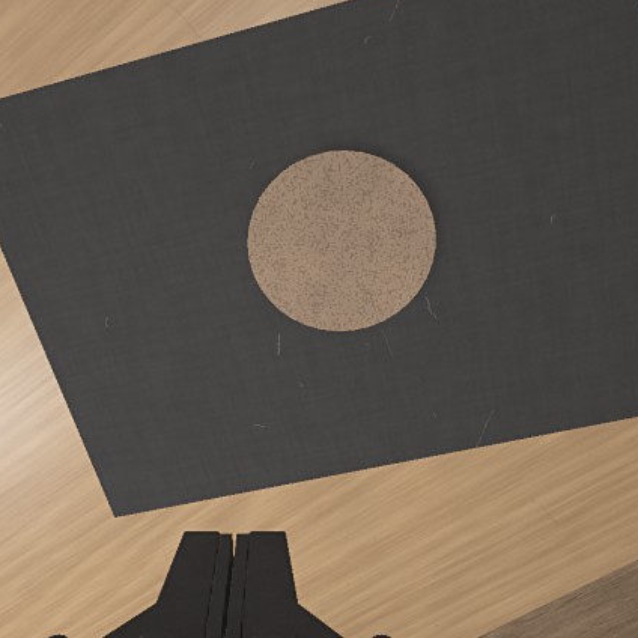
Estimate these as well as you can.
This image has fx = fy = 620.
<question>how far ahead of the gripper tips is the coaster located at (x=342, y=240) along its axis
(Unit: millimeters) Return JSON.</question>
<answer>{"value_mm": 221}</answer>
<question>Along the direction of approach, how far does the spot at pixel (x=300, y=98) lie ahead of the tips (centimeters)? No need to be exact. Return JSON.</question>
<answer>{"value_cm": 23}</answer>
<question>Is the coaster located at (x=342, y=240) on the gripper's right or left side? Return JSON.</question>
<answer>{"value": "right"}</answer>
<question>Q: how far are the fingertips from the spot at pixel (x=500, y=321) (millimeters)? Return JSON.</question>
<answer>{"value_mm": 260}</answer>
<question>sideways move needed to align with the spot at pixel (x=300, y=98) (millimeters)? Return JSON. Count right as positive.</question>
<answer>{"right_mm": 15}</answer>
